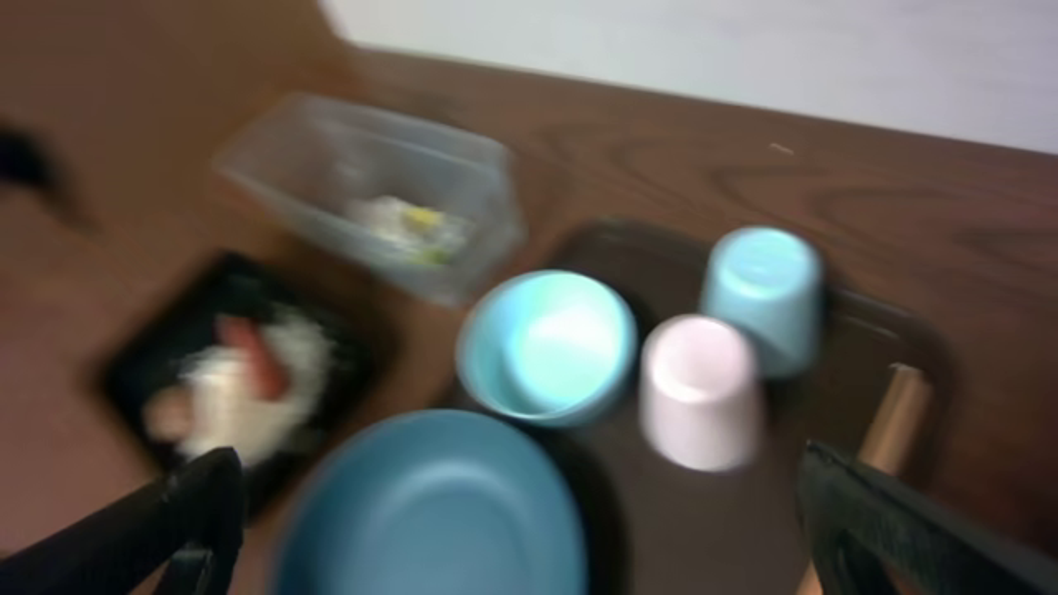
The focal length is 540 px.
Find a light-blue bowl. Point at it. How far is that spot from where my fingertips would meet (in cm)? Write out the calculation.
Where the fingertips would meet: pixel (523, 492), depth ≈ 9.5 cm
Light-blue bowl: pixel (546, 349), depth ≈ 42.7 cm
Ahead = object depth − fingertip depth = 42.7 − 9.5 = 33.2 cm
Right of the fingertips ≈ 1.8 cm
Down from the fingertips ≈ 0.8 cm
Straight-line distance = √(ahead² + right² + down²) = √(33.2² + 1.8² + 0.8²) = 33.3 cm
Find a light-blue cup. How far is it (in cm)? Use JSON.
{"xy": [762, 291], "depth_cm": 31.2}
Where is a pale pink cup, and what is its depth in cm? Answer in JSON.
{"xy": [700, 399], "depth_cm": 28.5}
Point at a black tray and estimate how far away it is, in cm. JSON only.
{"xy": [691, 531], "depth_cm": 32.3}
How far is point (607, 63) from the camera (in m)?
0.607
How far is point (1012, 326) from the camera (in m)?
0.343
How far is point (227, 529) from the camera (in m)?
0.079
